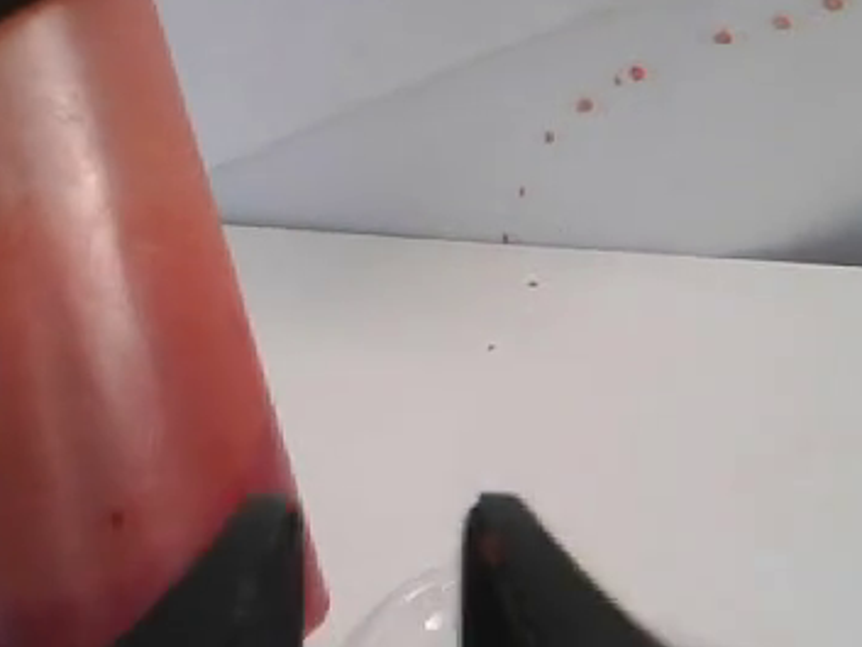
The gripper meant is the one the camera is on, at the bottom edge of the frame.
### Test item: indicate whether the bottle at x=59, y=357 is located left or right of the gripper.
left

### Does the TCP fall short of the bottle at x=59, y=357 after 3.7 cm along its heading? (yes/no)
yes

